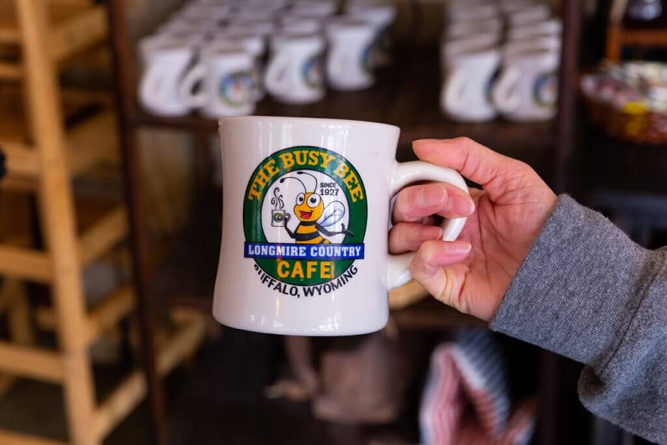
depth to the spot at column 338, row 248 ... 57.2cm
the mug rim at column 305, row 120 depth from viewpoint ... 56.2cm
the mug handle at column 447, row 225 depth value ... 62.5cm
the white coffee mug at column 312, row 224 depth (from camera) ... 56.4cm
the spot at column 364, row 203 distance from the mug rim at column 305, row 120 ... 4.6cm
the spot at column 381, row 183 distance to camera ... 58.4cm
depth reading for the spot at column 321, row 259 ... 56.9cm
